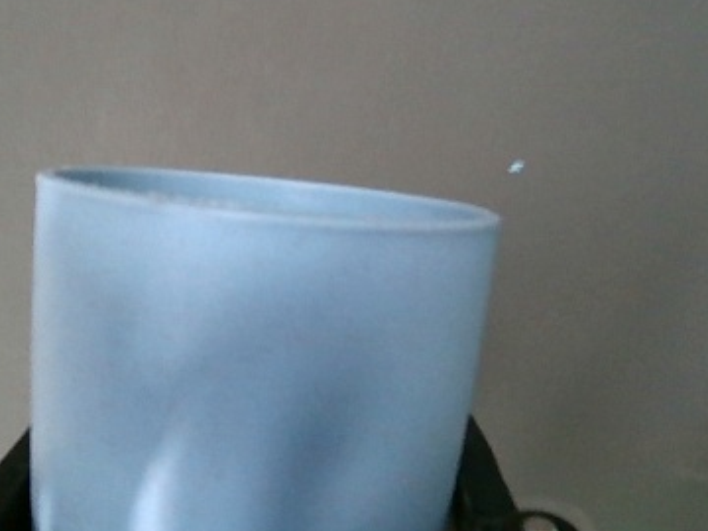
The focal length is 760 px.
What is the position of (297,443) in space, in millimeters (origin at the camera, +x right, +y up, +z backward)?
(-7, -23, -101)

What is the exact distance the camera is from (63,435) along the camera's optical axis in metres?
0.108

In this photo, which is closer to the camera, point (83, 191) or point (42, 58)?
point (83, 191)

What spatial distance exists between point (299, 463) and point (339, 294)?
2.4cm

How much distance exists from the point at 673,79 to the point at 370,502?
400mm

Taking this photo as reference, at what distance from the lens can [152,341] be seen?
9.6cm

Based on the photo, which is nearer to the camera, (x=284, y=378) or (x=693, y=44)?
(x=284, y=378)

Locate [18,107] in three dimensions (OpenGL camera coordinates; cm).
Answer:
(-21.9, 10.3, -47.2)

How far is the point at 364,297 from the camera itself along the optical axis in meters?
0.097

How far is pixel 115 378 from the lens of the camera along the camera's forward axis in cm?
10.0

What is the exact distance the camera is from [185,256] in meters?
0.091

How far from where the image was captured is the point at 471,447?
0.144 m

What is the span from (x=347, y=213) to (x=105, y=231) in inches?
4.79

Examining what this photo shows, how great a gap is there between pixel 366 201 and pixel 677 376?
15.47 inches

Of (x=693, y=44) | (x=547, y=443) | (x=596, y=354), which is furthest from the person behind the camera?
(x=547, y=443)

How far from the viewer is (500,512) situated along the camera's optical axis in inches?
4.91

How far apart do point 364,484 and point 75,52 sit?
41.9cm

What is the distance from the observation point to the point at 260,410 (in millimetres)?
98

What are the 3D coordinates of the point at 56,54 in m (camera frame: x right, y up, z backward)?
(-0.187, 0.132, -0.454)

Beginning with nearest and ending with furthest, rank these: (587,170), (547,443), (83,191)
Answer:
(83,191) → (587,170) → (547,443)

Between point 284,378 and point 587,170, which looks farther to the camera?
point 587,170

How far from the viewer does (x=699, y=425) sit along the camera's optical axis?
546 mm

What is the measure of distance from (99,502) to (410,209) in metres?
0.136
